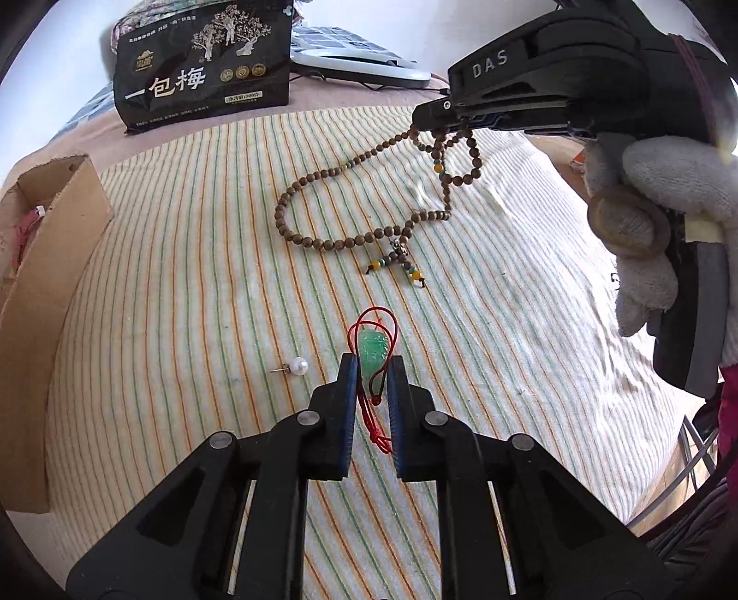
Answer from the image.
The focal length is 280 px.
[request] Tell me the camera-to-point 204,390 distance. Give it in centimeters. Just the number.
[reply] 11.7
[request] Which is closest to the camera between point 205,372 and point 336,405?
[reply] point 336,405
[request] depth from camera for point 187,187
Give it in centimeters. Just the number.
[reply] 18.4
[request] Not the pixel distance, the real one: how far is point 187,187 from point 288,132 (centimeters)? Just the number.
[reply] 11.3
